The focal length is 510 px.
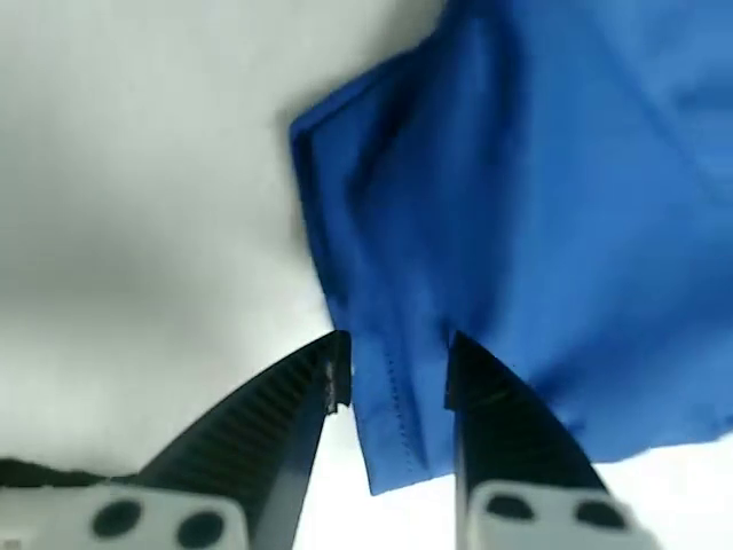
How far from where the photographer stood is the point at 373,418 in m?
0.151

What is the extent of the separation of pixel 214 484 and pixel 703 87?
0.444 ft

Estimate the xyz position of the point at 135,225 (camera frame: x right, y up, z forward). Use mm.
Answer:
(-62, 13, 131)

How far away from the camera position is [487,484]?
0.264ft

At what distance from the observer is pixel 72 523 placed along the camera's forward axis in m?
0.069

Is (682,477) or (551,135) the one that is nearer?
(551,135)

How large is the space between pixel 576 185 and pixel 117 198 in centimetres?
11.3

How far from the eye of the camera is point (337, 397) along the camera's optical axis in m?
0.123

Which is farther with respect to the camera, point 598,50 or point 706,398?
point 706,398

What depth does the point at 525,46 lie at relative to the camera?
0.108 meters

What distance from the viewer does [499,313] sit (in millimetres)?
133

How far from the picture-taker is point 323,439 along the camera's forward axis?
15.6 centimetres

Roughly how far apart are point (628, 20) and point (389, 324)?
0.295ft

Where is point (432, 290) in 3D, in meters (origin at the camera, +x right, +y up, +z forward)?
(0.014, -0.004, 0.135)

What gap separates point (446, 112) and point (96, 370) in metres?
0.116

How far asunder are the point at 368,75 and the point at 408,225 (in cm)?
3.7

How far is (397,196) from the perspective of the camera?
12.6 cm

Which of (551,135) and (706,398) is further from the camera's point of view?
(706,398)

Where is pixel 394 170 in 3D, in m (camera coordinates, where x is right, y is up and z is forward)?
(0.004, 0.025, 0.125)

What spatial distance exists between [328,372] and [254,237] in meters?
0.041

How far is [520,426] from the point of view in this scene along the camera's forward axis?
0.312 feet
